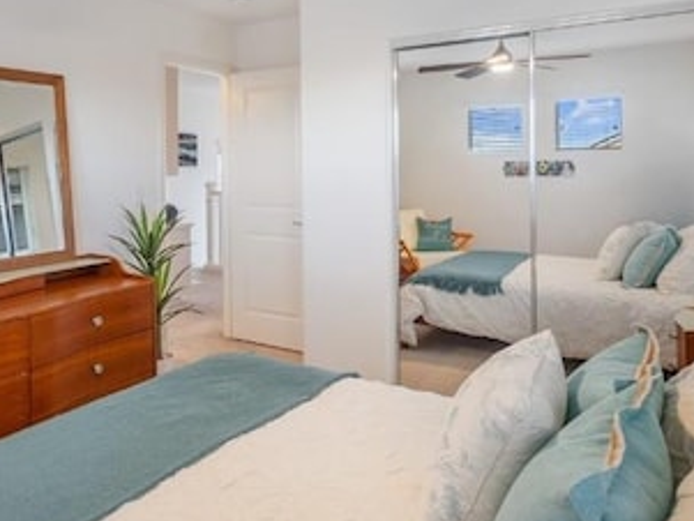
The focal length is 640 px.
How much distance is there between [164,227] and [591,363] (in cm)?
275

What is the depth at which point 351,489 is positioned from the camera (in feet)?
5.24

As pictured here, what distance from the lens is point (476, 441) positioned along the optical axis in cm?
138

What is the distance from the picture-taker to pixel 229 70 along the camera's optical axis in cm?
466

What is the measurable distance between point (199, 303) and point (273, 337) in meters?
1.64

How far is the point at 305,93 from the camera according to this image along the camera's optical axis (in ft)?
12.5

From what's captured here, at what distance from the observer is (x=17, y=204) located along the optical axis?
10.2 feet

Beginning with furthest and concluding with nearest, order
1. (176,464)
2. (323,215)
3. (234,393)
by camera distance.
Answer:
1. (323,215)
2. (234,393)
3. (176,464)

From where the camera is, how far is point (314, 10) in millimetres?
3724

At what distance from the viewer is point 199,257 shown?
809 centimetres

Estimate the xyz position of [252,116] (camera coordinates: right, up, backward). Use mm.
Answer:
(-724, 1094, -4622)

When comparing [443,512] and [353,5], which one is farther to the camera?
[353,5]

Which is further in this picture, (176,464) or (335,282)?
(335,282)

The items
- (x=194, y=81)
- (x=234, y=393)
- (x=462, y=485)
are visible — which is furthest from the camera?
(x=194, y=81)

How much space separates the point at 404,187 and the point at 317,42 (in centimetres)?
103

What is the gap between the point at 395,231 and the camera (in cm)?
374

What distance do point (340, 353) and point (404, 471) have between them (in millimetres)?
2322

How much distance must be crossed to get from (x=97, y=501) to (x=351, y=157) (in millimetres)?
2659

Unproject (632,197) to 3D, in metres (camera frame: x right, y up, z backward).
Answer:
(1.36, 0.34, -3.31)

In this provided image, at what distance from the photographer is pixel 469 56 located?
3484 millimetres

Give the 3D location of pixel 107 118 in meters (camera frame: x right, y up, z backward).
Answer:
(-1.48, 0.88, -3.67)

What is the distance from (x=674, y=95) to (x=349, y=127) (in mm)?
1624
